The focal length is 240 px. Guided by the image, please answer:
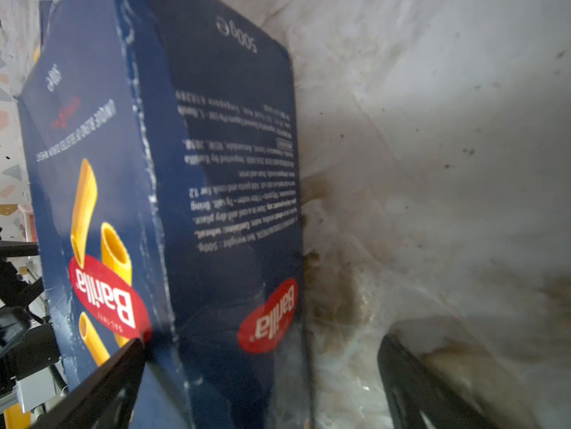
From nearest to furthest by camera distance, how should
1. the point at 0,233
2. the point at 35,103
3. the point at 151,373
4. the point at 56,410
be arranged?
the point at 56,410
the point at 151,373
the point at 35,103
the point at 0,233

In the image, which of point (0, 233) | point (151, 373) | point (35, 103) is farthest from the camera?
point (0, 233)

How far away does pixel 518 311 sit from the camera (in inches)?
3.18

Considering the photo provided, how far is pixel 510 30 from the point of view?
0.074 meters

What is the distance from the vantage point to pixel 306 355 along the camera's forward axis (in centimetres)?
12.1

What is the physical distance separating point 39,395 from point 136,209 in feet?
2.338

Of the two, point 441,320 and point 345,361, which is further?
point 345,361

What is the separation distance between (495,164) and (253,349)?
0.096 meters

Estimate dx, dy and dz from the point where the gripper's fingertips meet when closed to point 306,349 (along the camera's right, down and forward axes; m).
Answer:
(0.019, 0.012, 0.026)

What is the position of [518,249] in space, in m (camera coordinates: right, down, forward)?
(0.069, 0.010, 0.079)

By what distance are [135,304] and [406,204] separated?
102 millimetres

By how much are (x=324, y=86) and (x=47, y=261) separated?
0.623 feet

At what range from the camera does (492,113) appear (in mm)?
78

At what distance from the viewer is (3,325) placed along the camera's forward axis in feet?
0.468

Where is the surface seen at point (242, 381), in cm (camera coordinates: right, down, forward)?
(-1.6, 5.4, 8.3)

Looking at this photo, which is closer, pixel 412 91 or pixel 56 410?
pixel 56 410

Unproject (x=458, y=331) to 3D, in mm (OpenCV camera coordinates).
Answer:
(59, 37, 89)

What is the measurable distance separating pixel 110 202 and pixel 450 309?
0.404ft

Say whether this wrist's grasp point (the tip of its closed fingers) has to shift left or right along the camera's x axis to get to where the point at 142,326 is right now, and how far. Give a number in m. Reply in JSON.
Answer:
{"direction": "left", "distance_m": 0.041}

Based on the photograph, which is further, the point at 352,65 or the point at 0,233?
the point at 0,233

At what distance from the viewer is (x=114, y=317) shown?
0.300 ft

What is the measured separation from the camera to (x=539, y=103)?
73mm

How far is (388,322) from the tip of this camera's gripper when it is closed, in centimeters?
5.1

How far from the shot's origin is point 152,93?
0.193 feet

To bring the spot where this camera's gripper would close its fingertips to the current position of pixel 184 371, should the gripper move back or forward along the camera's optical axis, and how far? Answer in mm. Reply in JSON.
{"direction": "back", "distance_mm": 25}

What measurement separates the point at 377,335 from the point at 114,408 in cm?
10.0

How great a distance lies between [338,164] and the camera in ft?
0.342
